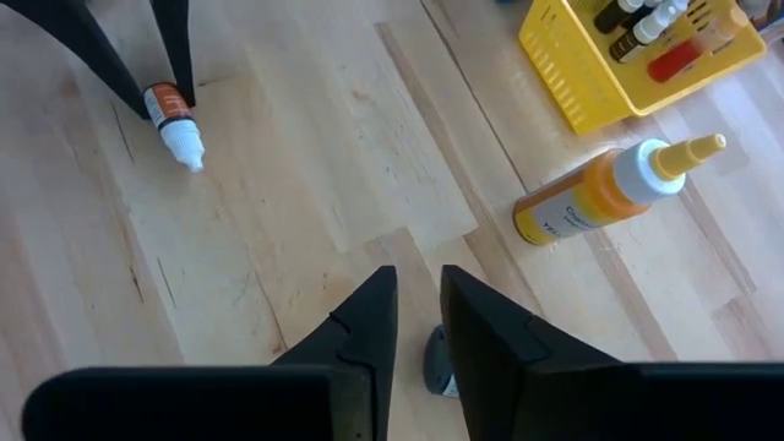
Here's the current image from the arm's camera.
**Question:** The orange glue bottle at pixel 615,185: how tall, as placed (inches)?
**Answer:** The orange glue bottle at pixel 615,185 stands 4.4 in high.

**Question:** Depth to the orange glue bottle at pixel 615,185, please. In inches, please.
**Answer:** The orange glue bottle at pixel 615,185 lies at roughly 7.2 in from the camera.

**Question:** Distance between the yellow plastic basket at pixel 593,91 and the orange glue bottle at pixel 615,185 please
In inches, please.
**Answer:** Between the yellow plastic basket at pixel 593,91 and the orange glue bottle at pixel 615,185, the distance is 3.9 in.

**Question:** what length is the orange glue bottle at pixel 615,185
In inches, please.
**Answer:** Measured along its longest side, the orange glue bottle at pixel 615,185 is about 4.5 in.

